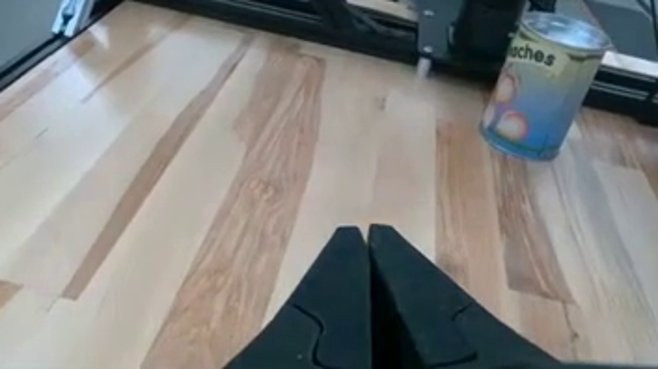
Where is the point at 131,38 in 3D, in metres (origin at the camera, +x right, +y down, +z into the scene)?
(-0.183, -0.135, 0.543)

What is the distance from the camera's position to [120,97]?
45.5cm

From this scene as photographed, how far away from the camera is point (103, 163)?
0.386 meters

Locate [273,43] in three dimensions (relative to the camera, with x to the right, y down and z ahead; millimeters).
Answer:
(-56, -140, 591)

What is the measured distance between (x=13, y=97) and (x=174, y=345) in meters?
0.252

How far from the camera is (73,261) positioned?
31.4 centimetres

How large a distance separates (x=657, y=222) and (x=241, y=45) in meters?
0.380

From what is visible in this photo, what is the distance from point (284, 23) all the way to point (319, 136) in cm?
19.1

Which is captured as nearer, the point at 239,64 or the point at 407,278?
the point at 407,278

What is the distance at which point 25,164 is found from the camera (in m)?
0.370

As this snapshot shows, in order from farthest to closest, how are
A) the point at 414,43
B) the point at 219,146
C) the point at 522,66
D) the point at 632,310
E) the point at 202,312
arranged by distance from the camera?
1. the point at 414,43
2. the point at 522,66
3. the point at 219,146
4. the point at 632,310
5. the point at 202,312

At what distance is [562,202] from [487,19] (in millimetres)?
205

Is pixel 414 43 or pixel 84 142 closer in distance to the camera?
pixel 84 142

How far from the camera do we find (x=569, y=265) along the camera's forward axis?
39.7 centimetres

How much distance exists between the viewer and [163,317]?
0.298 metres

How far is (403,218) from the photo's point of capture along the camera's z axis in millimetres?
403

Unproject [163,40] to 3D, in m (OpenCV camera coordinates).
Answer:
(-0.156, -0.135, 0.552)

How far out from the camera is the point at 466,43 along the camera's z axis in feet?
1.940

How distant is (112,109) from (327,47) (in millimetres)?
244

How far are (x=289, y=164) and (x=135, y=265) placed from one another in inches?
5.60

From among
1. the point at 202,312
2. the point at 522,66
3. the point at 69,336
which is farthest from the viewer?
the point at 522,66

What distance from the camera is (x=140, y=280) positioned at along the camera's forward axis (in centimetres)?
31.4
